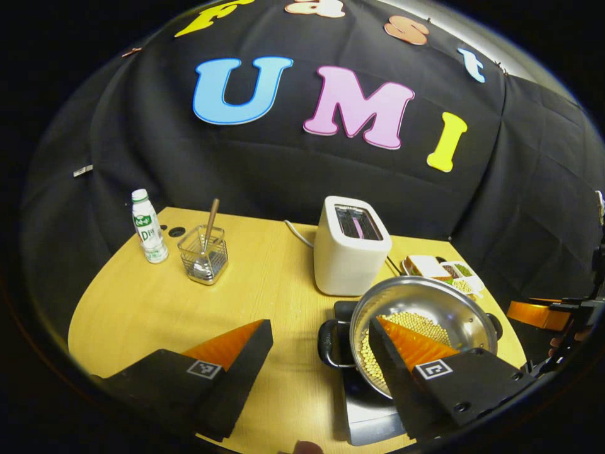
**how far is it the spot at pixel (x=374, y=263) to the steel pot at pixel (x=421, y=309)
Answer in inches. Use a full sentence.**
A string stretched from the spot at pixel (x=374, y=263) to the steel pot at pixel (x=421, y=309) would measure 5.4 in.

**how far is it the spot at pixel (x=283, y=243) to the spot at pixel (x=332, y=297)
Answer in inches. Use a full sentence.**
A string stretched from the spot at pixel (x=283, y=243) to the spot at pixel (x=332, y=297) would measure 9.4 in.

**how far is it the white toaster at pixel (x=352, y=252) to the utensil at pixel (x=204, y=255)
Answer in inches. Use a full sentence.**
A string stretched from the white toaster at pixel (x=352, y=252) to the utensil at pixel (x=204, y=255) would measure 11.0 in.

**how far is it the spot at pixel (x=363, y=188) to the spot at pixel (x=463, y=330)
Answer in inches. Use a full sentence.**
A string stretched from the spot at pixel (x=363, y=188) to the spot at pixel (x=463, y=330) would measure 25.0 in.

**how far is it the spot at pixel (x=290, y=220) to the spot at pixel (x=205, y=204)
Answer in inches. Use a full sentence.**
A string stretched from the spot at pixel (x=290, y=220) to the spot at pixel (x=205, y=204) would measure 13.8 in.

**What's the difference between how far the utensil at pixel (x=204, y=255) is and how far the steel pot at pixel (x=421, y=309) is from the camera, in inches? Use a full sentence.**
The utensil at pixel (x=204, y=255) is farther from the camera than the steel pot at pixel (x=421, y=309) by 2.5 in.

